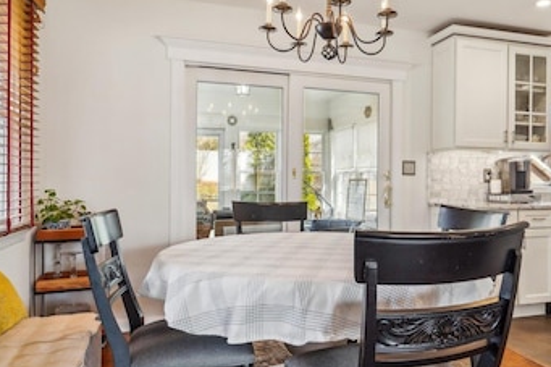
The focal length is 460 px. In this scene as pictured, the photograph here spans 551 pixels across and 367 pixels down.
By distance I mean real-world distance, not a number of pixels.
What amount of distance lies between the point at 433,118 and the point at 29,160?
10.4 ft

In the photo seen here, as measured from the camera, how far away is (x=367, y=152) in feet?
13.3

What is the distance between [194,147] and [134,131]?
1.46ft

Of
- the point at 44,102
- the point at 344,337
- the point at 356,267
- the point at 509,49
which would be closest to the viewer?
the point at 356,267

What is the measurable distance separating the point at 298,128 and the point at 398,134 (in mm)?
928

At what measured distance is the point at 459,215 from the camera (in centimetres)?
222

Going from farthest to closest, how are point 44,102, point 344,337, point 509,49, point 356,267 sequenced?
1. point 509,49
2. point 44,102
3. point 344,337
4. point 356,267

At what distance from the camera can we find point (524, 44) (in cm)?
390

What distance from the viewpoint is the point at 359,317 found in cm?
136

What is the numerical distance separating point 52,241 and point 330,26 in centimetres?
217

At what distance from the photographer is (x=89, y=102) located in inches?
133

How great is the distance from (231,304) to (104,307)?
0.48 m

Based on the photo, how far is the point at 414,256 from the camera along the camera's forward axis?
1047 millimetres

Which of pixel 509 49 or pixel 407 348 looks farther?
pixel 509 49

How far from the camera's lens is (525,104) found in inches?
156

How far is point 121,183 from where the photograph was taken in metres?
3.44

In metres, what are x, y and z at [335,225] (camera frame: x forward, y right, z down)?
(2.87, 0.39, 0.26)

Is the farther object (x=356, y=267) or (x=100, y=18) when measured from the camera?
(x=100, y=18)

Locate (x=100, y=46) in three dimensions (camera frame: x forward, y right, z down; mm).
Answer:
(3402, -1220, -980)

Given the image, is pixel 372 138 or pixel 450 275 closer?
pixel 450 275

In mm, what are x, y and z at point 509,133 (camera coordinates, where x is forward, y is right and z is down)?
(3873, 2072, -443)

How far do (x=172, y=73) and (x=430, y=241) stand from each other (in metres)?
2.89

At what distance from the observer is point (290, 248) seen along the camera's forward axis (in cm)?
199
